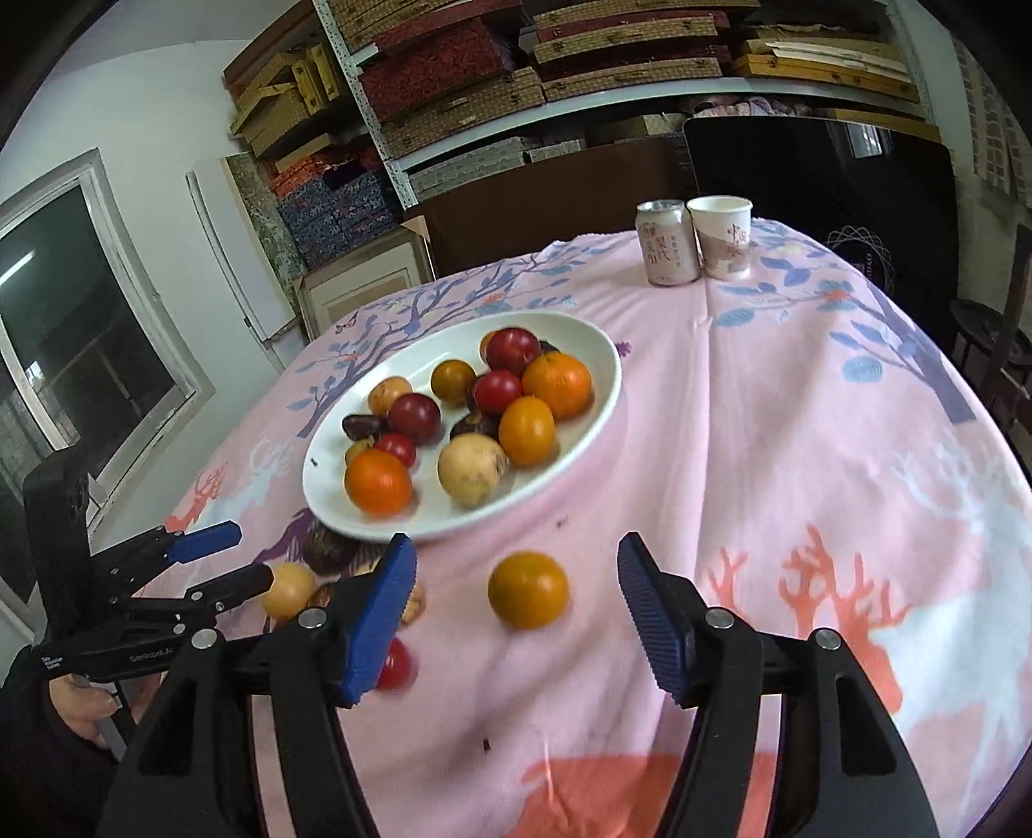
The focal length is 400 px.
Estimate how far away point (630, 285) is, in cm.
43.1
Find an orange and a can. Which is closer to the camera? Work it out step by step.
Orange: pixel (553, 376), depth ≈ 25.4 cm
Can: pixel (664, 228), depth ≈ 35.4 cm
Depths: 25.4 < 35.4
Closer: orange
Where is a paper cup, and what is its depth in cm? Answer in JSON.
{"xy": [722, 219], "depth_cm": 31.7}
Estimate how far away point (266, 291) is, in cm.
130.4
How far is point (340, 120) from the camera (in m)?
1.14
